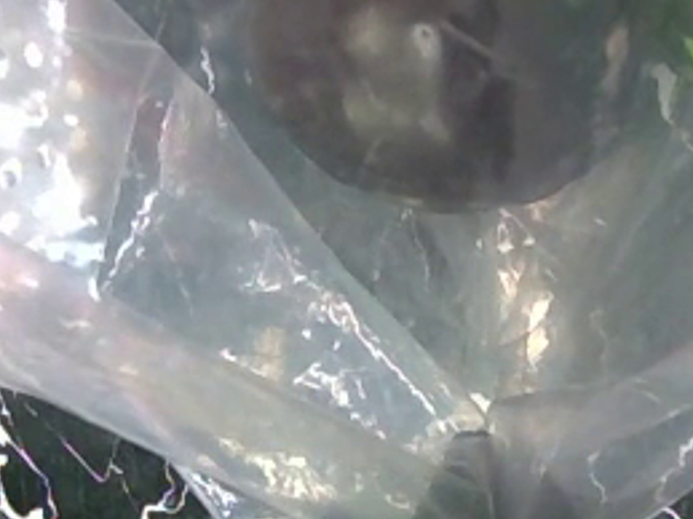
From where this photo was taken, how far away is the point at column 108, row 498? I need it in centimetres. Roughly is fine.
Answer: 31
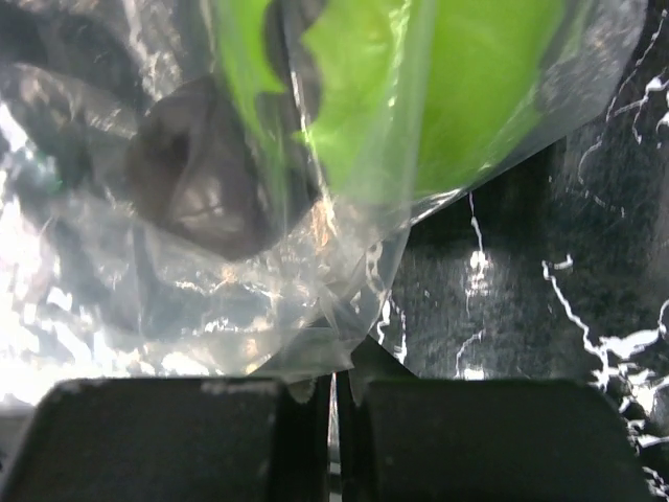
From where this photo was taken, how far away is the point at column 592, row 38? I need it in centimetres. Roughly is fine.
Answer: 12
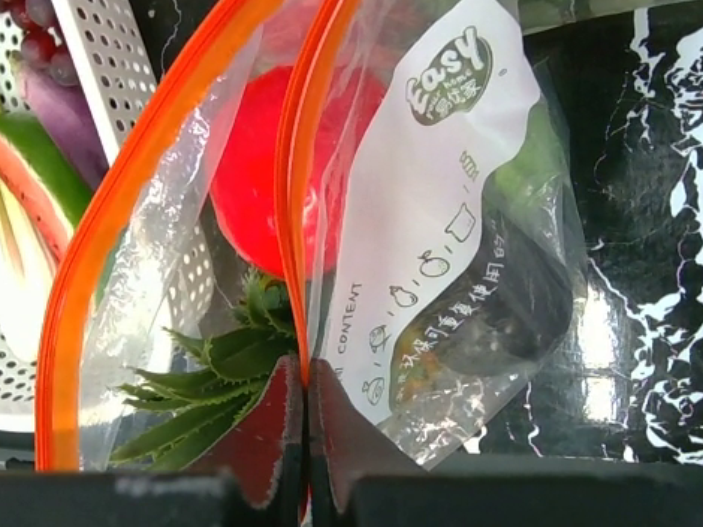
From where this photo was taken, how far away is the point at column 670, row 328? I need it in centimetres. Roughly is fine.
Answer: 30
